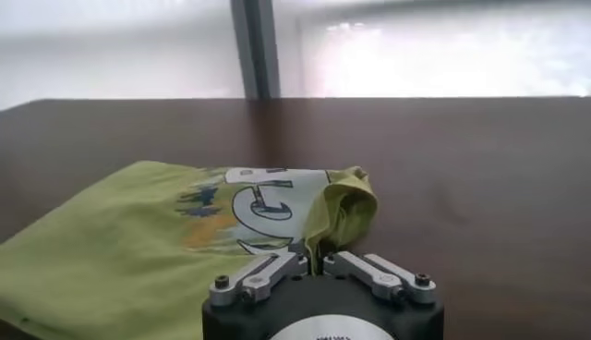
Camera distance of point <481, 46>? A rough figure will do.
About 66 cm
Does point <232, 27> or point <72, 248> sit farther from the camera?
Point <232, 27>
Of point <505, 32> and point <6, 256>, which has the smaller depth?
Point <6, 256>
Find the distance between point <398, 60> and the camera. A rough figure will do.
About 71 cm
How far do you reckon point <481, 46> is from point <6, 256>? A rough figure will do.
About 84 cm
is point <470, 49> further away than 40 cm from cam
Yes
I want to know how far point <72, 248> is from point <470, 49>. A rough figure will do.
About 78 cm
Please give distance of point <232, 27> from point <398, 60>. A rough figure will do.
About 42 cm
